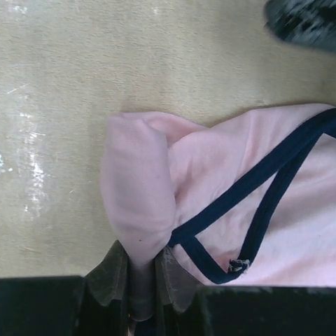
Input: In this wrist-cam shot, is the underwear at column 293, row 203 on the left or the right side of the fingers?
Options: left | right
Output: right
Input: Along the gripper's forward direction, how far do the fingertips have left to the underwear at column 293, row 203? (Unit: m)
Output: 0.014 m
